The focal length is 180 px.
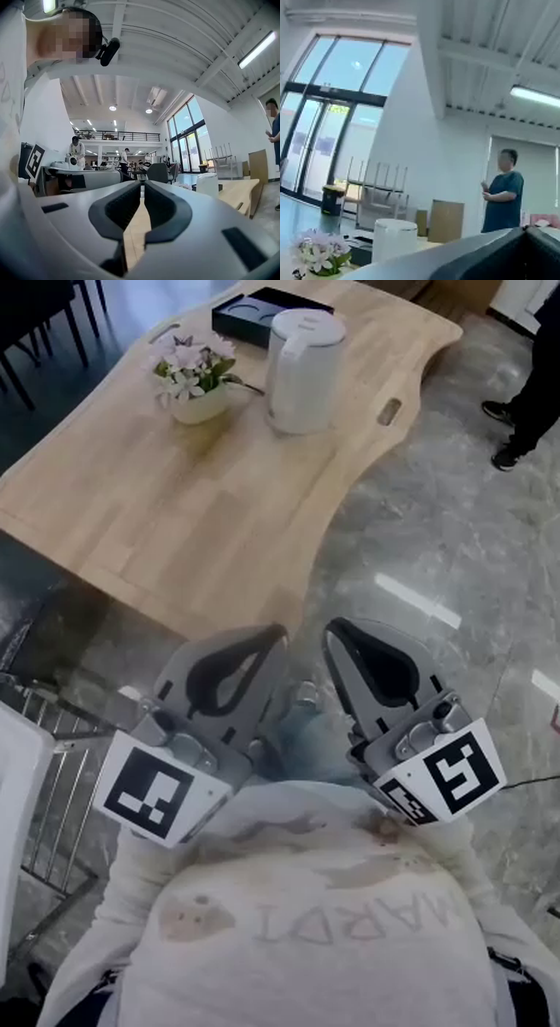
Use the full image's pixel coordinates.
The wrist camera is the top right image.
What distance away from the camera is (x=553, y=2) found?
117.3cm

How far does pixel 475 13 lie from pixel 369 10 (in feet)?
13.57

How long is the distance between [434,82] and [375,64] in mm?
2662

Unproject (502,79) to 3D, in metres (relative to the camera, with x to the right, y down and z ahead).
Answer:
(1.235, -0.984, 2.622)

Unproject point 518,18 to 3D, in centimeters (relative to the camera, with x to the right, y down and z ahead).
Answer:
(91.1, -134.9, 155.2)

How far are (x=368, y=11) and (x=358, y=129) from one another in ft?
10.14

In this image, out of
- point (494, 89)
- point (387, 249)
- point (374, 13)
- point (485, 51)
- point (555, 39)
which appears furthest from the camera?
point (374, 13)

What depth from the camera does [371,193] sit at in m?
3.35

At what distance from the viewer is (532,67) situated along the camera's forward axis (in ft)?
6.46

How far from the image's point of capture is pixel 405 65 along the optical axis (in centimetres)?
428.3

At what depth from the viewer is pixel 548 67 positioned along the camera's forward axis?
1.94 m

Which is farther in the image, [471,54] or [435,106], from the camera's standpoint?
[435,106]

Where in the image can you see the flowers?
[319,254]

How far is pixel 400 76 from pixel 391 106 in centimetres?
73.0

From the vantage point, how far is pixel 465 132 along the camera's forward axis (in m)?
3.82

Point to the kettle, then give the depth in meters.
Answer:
(394, 238), 0.530 meters

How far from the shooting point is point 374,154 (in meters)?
3.82

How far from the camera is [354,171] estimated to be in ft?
13.34

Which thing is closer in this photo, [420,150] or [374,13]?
[420,150]
